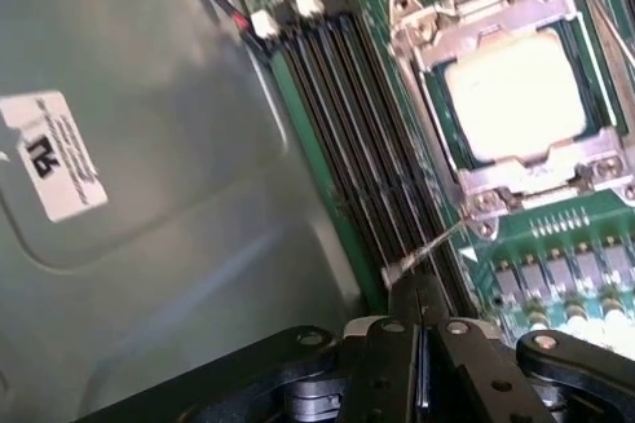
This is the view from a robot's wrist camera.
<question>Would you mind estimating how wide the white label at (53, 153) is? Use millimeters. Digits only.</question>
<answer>15</answer>
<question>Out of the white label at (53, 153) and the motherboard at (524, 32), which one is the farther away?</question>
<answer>motherboard</answer>
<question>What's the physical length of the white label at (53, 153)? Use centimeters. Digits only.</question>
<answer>3.0</answer>
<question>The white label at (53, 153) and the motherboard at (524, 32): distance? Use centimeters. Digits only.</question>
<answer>14.7</answer>
